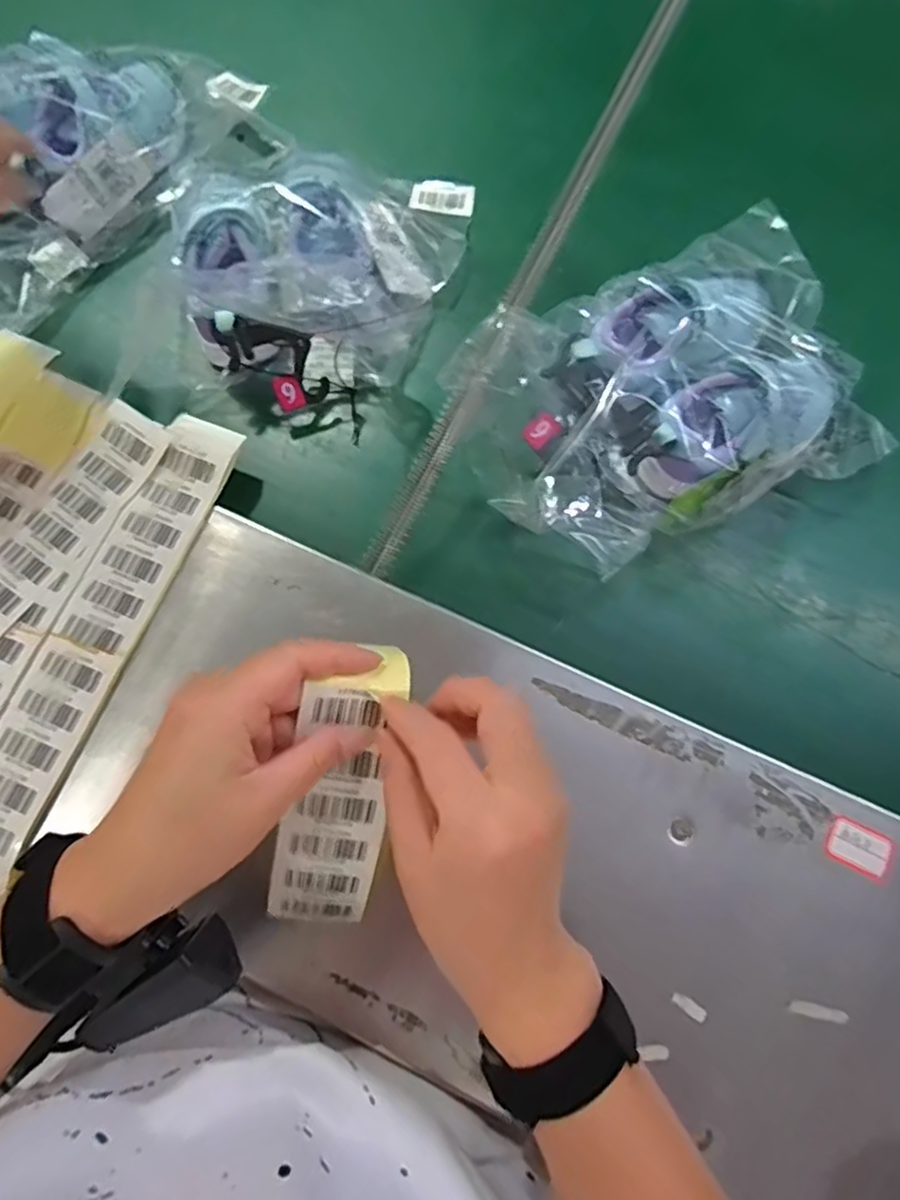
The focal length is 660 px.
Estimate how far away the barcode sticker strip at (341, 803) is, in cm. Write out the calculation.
Edges: (372, 645), (319, 922)
Physical span ≈ 14.2 cm
Span in pixels = √((372 - 319)² + (922 - 645)²) = 282 px
Distance from the camera = focal length · physical span / span in pixels = 660 · 14.2 / 282 = 33.2 cm
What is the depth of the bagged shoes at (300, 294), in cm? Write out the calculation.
Edges: (140, 289), (421, 348)
Physical span ≈ 21.5 cm
Span in pixels = √((421 - 140)² + (348 - 289)²) = 287 px
Distance from the camera = focal length · physical span / span in pixels = 660 · 21.5 / 287 = 49.4 cm
